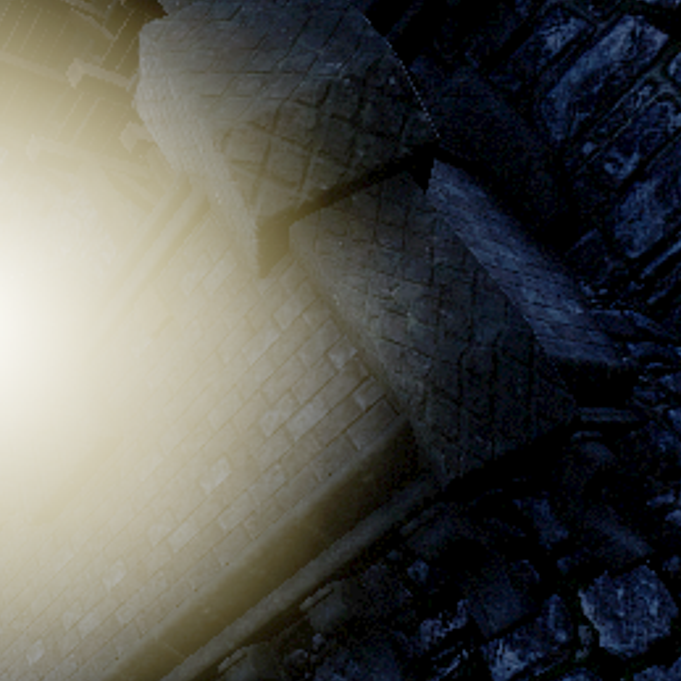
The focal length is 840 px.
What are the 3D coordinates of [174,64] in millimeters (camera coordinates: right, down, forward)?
(-1166, -1873, 5920)

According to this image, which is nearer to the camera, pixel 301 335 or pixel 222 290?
pixel 301 335

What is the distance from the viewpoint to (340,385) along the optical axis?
5670mm

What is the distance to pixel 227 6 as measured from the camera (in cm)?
622

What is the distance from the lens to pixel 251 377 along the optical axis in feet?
20.1

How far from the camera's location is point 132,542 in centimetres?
672

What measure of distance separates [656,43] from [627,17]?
374 millimetres

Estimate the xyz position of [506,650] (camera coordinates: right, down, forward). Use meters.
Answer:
(1.01, 1.96, 5.39)

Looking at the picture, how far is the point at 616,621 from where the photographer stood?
5.37 m

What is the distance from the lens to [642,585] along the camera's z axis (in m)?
5.71

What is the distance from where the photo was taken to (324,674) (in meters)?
6.12

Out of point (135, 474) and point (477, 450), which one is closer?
point (477, 450)

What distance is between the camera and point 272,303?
605cm

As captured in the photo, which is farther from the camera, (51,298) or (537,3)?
(537,3)

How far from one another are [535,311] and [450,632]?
7.63ft

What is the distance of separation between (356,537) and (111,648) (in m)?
2.72

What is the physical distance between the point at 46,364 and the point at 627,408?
453cm

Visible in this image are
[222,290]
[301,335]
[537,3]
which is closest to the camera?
[301,335]

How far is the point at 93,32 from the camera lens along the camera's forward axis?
47.0 feet

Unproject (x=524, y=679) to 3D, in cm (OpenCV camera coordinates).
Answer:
(111, 210, 531)

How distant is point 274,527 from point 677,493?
2.85m

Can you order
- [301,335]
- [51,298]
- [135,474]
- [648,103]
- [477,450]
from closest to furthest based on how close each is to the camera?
[477,450], [301,335], [135,474], [51,298], [648,103]

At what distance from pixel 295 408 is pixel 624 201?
388 cm
